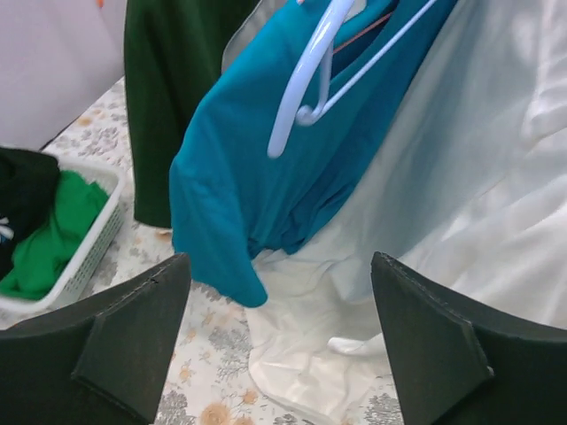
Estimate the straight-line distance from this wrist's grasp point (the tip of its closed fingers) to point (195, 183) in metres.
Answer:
0.131

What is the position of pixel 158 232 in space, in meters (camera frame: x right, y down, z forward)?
(-0.234, 0.030, 0.646)

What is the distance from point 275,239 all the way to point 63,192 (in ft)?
1.141

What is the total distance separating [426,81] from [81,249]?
0.533 meters

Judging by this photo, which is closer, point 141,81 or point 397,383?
point 397,383

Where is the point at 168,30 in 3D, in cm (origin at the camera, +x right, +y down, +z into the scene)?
(-8.5, -13.7, 25.4)

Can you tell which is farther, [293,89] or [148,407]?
[293,89]

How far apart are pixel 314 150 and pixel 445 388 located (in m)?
0.352

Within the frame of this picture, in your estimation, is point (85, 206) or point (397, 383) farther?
point (85, 206)

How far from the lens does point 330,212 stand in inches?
22.42

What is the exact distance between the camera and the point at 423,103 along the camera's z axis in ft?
1.441

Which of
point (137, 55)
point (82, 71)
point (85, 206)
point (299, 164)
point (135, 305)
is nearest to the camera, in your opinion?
point (135, 305)

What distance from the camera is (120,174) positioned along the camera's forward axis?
591 mm

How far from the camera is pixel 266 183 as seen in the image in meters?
0.357

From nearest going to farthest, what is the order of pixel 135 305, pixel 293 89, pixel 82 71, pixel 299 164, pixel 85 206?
pixel 135 305, pixel 293 89, pixel 299 164, pixel 85 206, pixel 82 71

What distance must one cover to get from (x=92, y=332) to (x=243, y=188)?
252mm

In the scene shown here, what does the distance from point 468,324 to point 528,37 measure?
204 millimetres

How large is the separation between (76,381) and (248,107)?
8.39 inches

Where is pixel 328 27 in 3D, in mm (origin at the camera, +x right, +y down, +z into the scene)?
(24, -103, 188)

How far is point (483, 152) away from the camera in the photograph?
0.224 m

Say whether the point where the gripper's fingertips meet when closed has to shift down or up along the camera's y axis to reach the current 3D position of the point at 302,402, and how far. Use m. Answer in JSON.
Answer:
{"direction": "down", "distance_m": 0.246}

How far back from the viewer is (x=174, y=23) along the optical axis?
25.2 centimetres

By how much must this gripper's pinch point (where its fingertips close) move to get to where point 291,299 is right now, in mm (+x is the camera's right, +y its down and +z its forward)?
(13, 116, 417)

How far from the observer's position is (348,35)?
0.301 metres

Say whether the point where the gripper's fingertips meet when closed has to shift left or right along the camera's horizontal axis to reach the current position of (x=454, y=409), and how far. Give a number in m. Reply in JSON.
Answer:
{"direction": "right", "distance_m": 0.040}

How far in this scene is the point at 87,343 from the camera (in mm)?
73

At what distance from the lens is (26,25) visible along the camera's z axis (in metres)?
0.698
